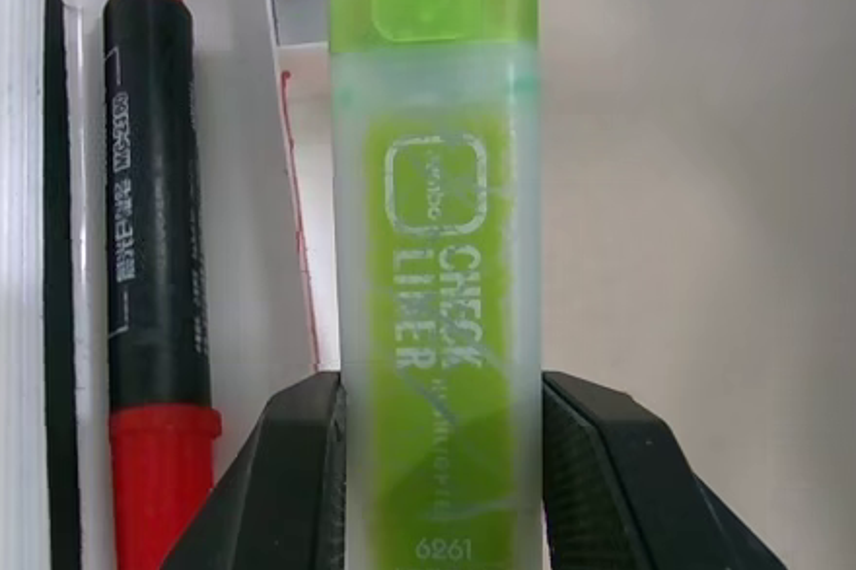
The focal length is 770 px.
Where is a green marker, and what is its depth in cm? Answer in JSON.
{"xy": [432, 275], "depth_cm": 8.8}
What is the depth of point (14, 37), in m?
0.162
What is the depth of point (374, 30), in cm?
8.6
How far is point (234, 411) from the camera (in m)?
0.144
